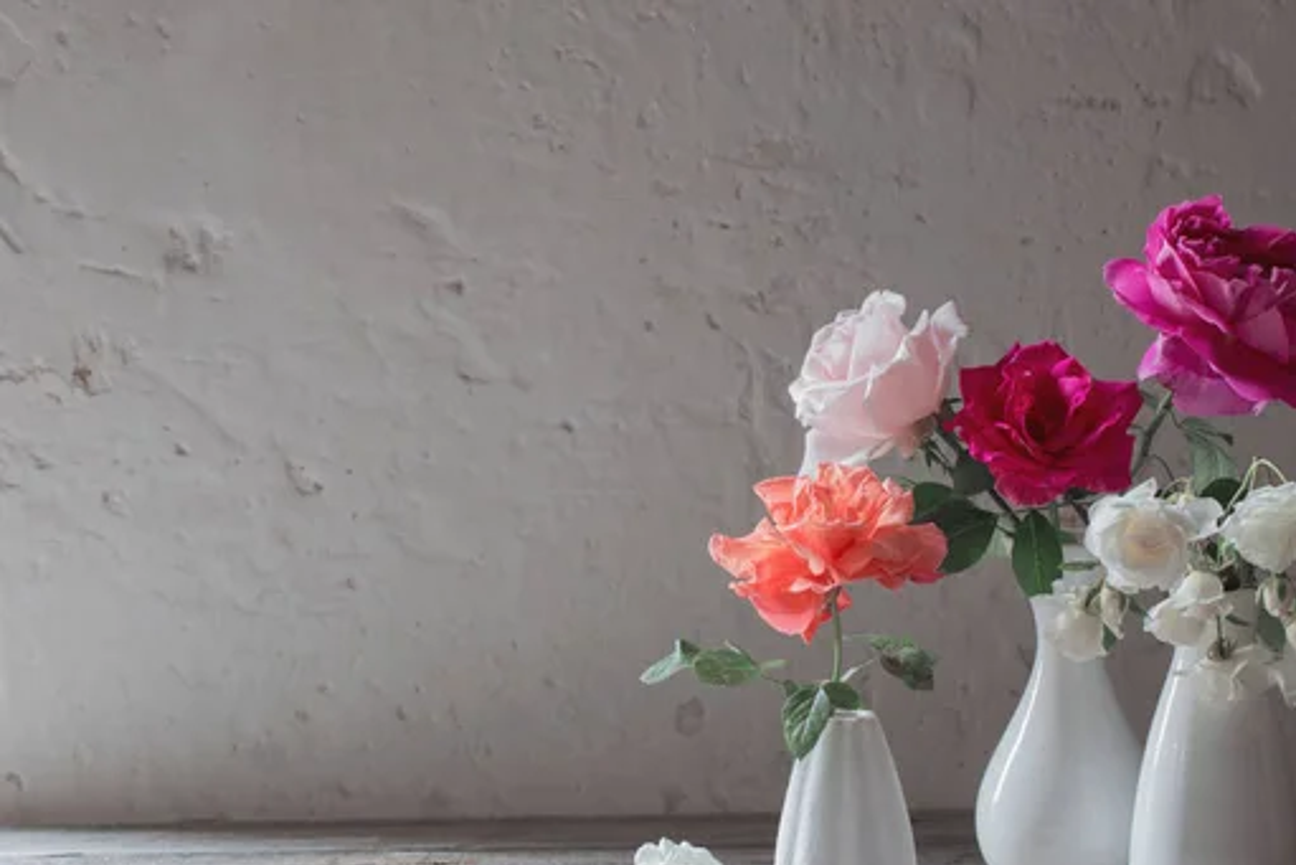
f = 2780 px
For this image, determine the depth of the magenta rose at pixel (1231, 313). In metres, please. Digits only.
1.33
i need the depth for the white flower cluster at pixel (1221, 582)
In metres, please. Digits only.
1.33
